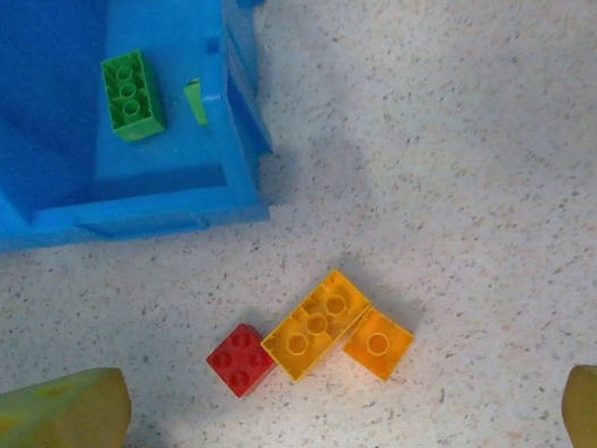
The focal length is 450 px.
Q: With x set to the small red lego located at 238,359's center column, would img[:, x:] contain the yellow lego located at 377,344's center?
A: Yes.
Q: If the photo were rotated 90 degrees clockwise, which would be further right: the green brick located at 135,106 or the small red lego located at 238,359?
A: The green brick.
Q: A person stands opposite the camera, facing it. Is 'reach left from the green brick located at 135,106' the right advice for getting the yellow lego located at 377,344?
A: Yes.
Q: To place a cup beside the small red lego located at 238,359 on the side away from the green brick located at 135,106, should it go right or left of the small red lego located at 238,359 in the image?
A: Right.
